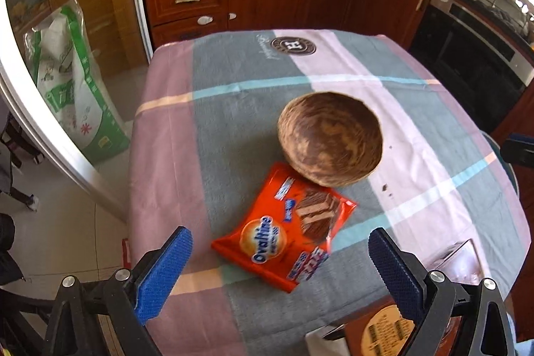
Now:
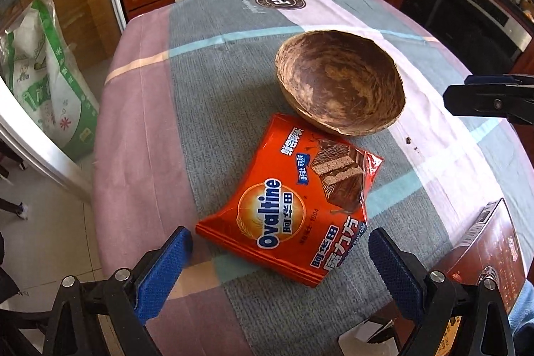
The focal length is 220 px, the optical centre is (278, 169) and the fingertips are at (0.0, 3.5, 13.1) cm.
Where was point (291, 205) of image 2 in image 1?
[277, 235]
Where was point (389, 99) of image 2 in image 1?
[370, 153]
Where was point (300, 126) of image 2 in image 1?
[293, 175]
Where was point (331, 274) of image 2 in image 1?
[302, 286]
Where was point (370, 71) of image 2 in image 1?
[358, 128]
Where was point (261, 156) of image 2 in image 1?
[261, 198]
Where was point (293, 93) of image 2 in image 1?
[291, 147]
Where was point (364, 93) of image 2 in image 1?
[351, 147]
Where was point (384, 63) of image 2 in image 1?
[370, 121]
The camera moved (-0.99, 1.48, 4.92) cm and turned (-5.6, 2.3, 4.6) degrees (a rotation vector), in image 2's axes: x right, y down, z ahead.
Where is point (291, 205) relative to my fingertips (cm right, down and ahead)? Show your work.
Match in image 1: (277, 235)
Lens distortion: small
With the camera's turn undone = (277, 235) rotated by (5.6, -2.3, -4.6) degrees = (273, 212)
Shift in x = 273 − 291 = -18 px
Pixels from centre = 273 − 278 = -5 px
Depth = (focal length × move right − pixels from centre × move ahead) / shift = (220 × (-0.99) − (-5) × 4.92) / (-18) = (-217.8 − (-24.6)) / (-18) = -193.2 / (-18) = 10.7 cm
Right of the camera = (x − centre x) × depth / focal length = (291 − 278) × 10.7 / 220 = 0.6 cm
Down from the camera = (y − centre y) × depth / focal length = (205 − 169) × 10.7 / 220 = 1.8 cm
Offset = (right, down, depth) − fingertips = (0.6, 1.8, 10.7) − (0.0, 3.5, 13.1) = (0.6, -1.7, -2.4) cm
Between the fingers? no
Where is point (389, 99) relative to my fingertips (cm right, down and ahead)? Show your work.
Match in image 1: (370, 153)
Lens distortion: too large to triangulate
Depth ≈ 15.6 cm
Right of the camera ≈ 9.1 cm
Down from the camera ≈ -5.7 cm
Offset = (right, down, depth) − fingertips = (9.1, -5.7, 15.6) − (0.0, 3.5, 13.1) = (9.1, -9.2, 2.5) cm
Between the fingers? no
